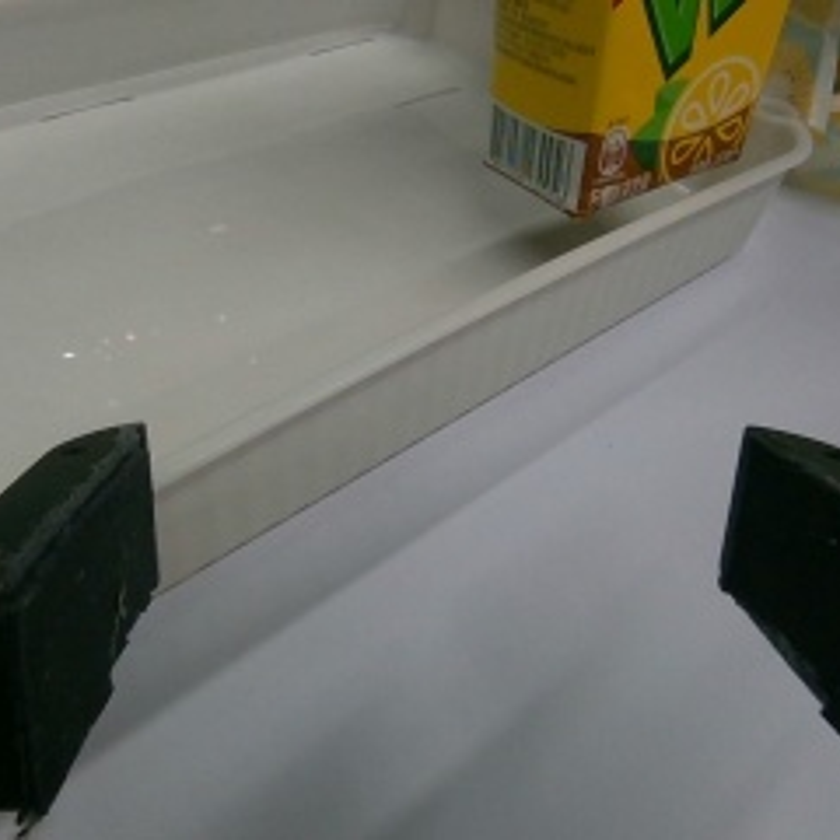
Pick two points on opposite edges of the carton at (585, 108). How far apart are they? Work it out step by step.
Physical size ≈ 7.2 cm
Edge pixels: (491, 108), (754, 108)
Size in pixels = 754 - 491 = 263 px
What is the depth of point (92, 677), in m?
0.08
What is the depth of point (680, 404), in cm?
20.6
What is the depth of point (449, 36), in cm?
32.7
